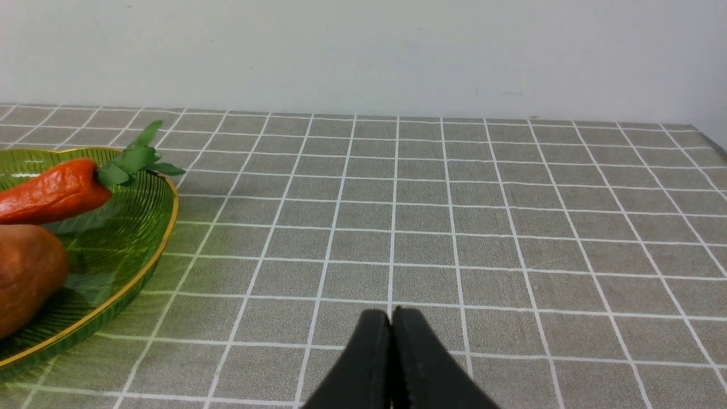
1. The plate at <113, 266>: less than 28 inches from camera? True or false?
true
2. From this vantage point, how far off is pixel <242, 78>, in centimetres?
56.4 centimetres
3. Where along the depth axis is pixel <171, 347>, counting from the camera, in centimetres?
30.5 centimetres
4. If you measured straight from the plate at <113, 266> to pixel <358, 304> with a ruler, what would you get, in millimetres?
169 millimetres
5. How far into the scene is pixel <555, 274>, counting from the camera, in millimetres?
355 millimetres
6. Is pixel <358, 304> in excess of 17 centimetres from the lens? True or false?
true
